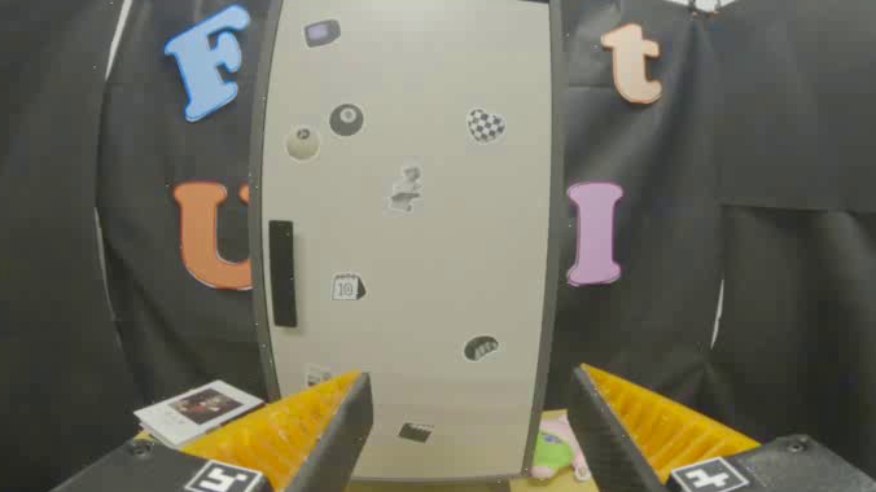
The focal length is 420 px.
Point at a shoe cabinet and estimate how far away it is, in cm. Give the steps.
Location: (408, 233)
Edge pixels: (264, 225), (550, 243)
Span in the image = √((550 - 264)² + (243 - 225)²) = 287 px
True span ≈ 35.9 cm
Depth = focal length × true span / span in the image = 420 × 35.9 / 287 = 52.5 cm
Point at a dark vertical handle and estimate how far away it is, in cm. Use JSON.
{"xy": [283, 272], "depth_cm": 49.0}
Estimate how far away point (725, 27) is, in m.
1.06
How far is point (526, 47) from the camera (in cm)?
50.7
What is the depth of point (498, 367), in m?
0.55
